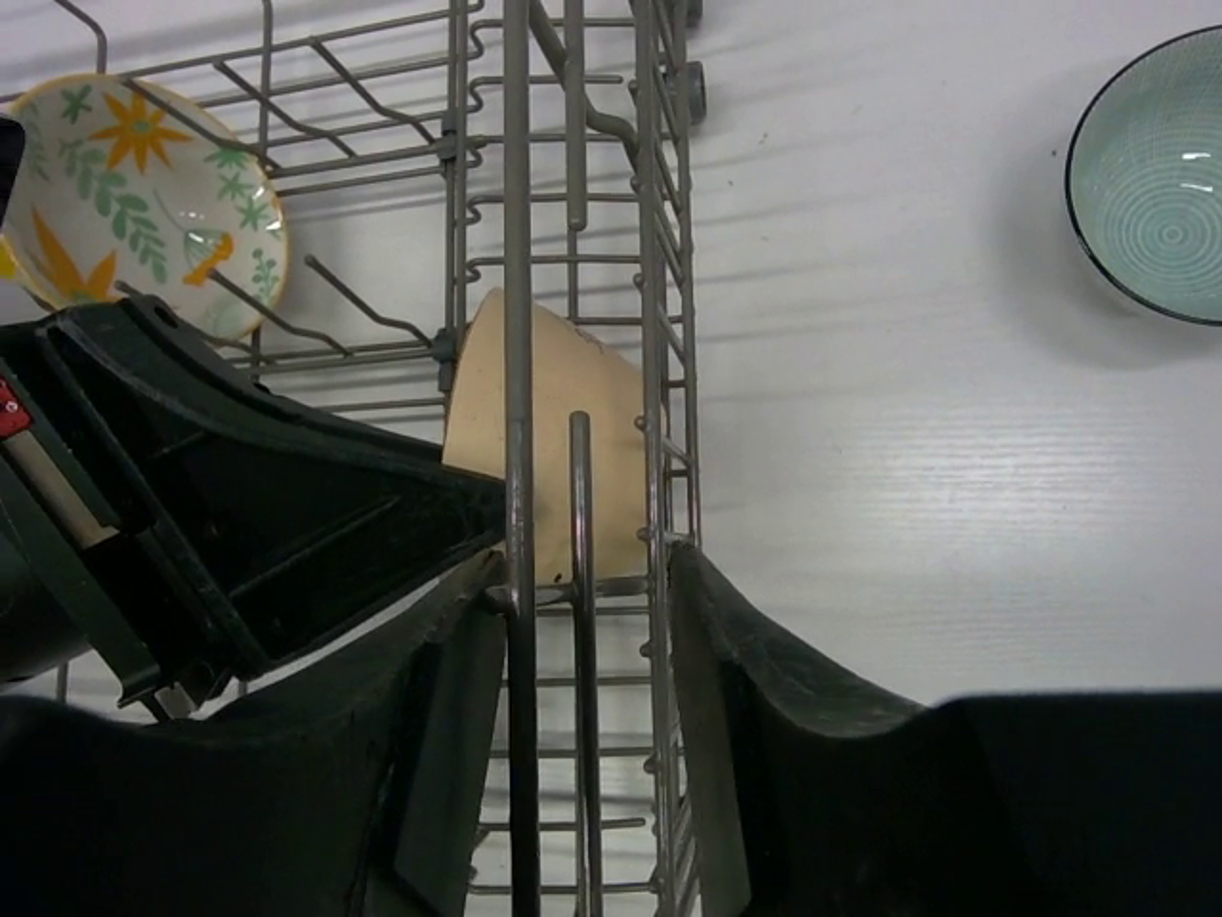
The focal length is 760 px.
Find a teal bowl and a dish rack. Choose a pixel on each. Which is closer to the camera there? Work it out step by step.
Teal bowl: at (1142, 163), depth ≈ 30.1 cm
Dish rack: at (604, 172), depth ≈ 37.8 cm
Depths: 30.1 < 37.8
Closer to the camera: teal bowl
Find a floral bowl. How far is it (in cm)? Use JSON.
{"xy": [128, 199], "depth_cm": 35.8}
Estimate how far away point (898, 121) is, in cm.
34.8
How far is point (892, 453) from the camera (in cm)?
33.5
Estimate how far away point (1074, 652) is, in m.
0.311
